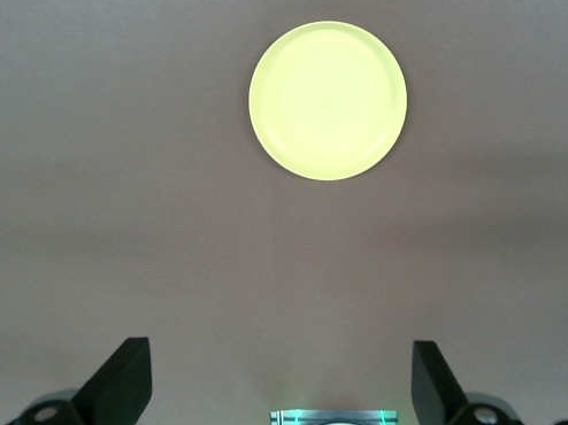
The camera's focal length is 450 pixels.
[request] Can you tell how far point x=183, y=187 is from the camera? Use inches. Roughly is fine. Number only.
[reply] 23
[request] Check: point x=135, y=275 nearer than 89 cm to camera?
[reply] yes
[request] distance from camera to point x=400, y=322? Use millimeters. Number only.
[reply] 608
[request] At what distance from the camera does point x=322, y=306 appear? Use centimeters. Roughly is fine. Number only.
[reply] 61
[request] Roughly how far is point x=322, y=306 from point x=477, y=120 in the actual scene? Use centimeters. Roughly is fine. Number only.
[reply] 31
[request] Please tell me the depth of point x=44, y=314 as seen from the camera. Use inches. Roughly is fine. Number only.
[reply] 26
